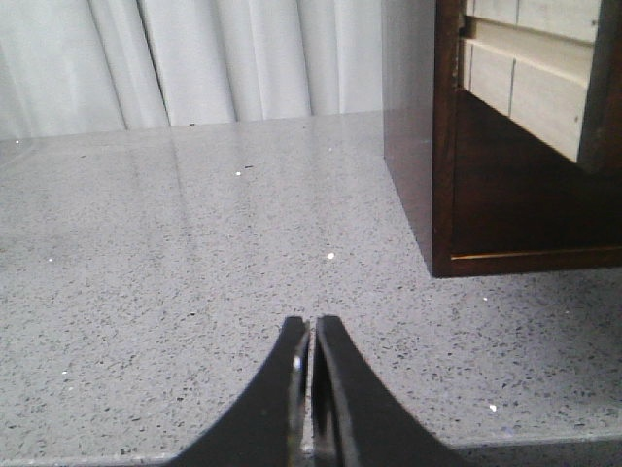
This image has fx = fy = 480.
Estimate how far from the lens the surface at (33, 273) is. In m, please.
0.366 m
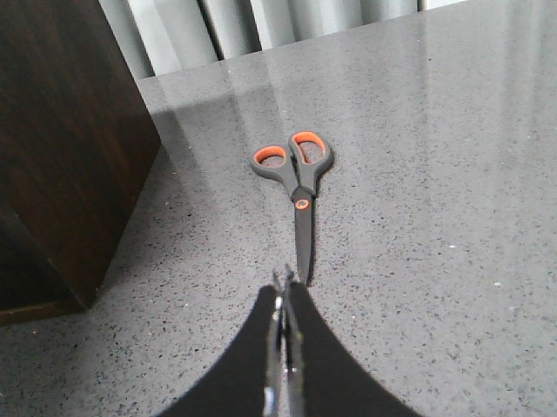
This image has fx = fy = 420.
Estimate how far from the lens the scissors at (297, 178) is. In m, please.
0.383 m
